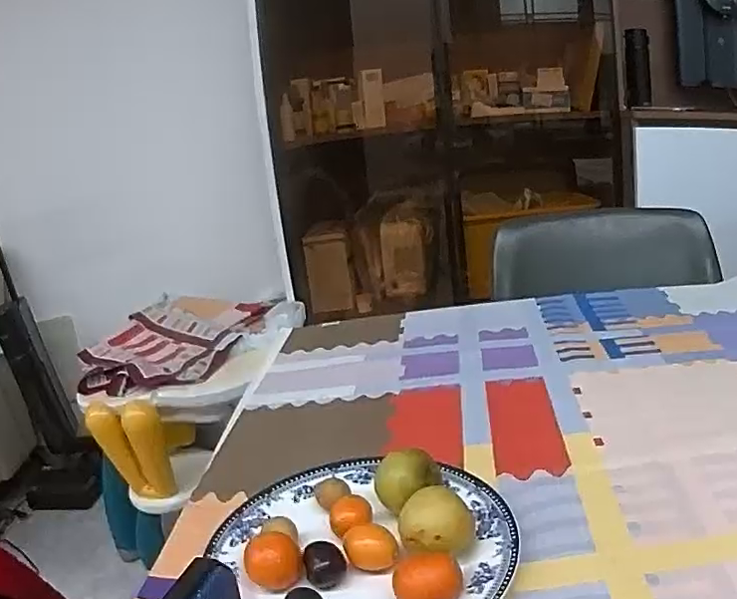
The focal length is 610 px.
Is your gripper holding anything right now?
Nothing that can be seen
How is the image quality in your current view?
Evenly lit but slightly soft
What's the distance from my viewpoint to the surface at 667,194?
about 127 centimeters
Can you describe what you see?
A blue-and-white patterned plate of assorted fruit sits on a table with a colourful patchwork-style cover, with a dark chair, a glass-fronted cabinet and a small white stand with yellow and teal legs around it.
